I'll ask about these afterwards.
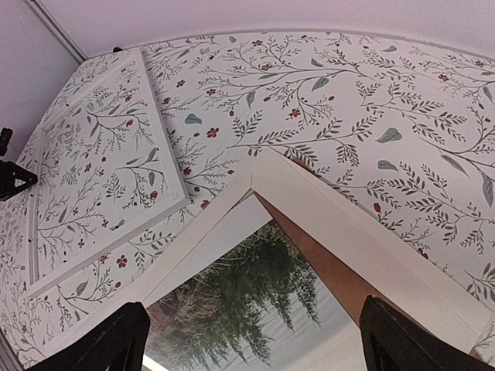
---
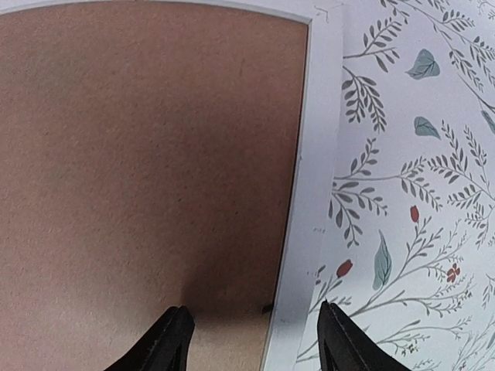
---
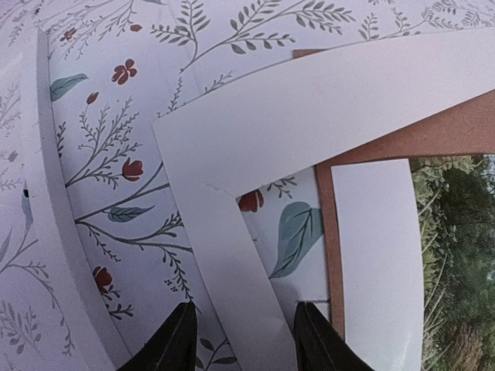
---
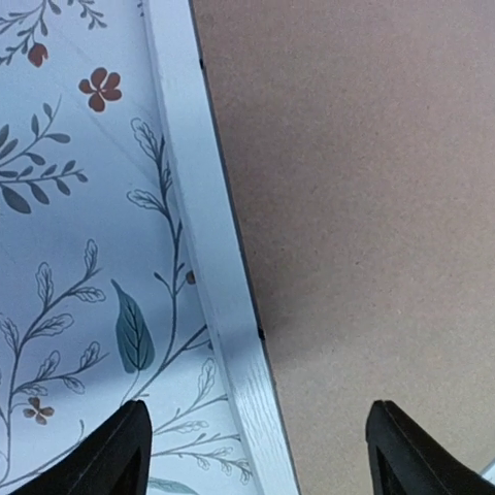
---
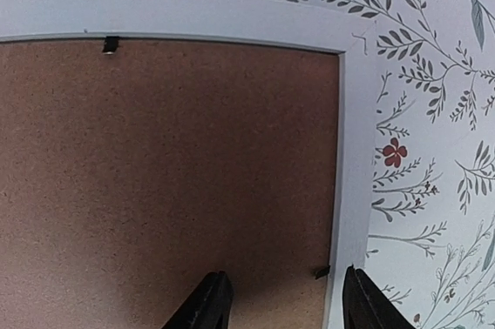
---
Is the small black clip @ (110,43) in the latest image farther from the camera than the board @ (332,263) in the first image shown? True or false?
false
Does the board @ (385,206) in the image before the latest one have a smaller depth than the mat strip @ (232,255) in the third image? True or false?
false
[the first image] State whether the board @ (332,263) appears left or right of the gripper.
right
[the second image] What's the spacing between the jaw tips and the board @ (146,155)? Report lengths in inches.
3.0
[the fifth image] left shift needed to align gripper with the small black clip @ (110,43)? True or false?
true
